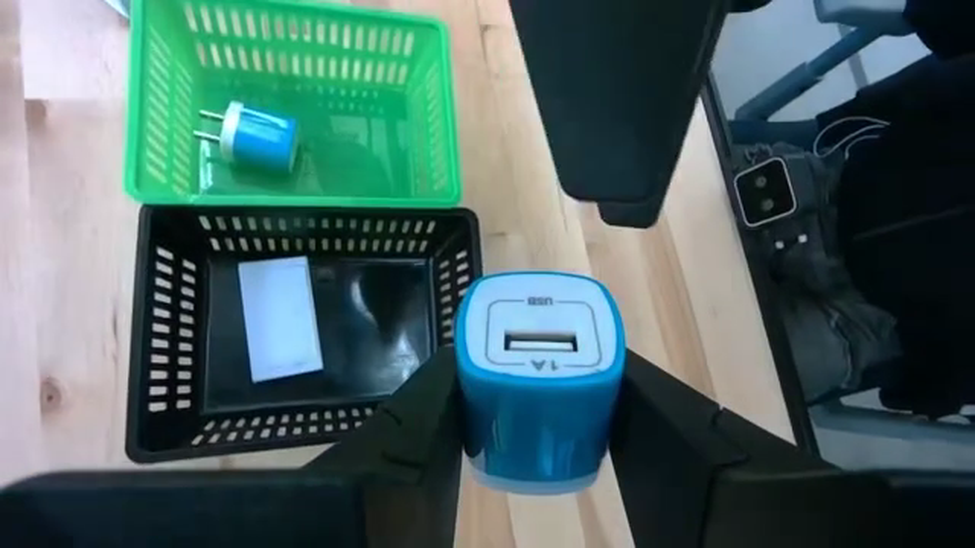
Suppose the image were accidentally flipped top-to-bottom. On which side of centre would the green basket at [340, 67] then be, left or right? left
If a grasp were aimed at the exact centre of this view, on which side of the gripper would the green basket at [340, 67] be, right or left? left
